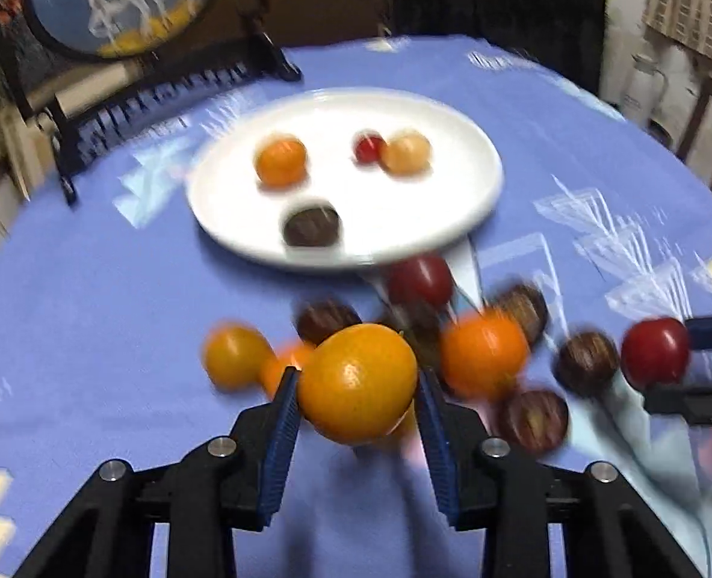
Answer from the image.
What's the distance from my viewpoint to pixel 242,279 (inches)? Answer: 9.7 inches
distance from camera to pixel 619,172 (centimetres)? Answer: 30.6 centimetres
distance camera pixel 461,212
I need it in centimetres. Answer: 25.8 centimetres
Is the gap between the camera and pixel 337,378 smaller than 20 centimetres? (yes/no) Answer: yes
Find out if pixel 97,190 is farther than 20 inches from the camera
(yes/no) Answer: no
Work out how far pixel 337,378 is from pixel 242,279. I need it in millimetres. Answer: 167 millimetres
